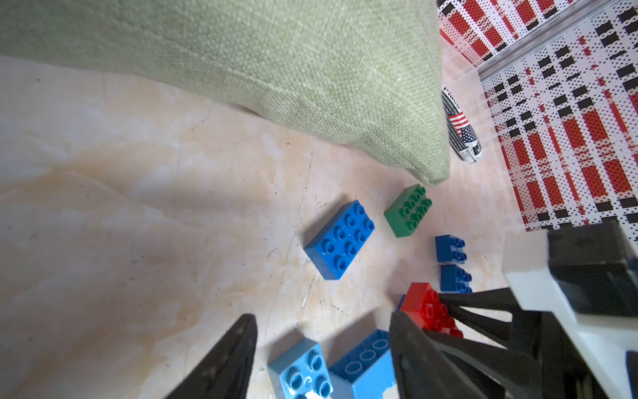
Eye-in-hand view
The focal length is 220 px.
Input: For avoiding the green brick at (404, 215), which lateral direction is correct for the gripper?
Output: Left
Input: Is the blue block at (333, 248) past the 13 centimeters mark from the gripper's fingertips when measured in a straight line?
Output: No
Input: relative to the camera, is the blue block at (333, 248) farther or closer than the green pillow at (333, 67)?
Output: Farther
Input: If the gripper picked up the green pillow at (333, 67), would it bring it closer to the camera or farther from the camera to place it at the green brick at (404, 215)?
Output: Farther
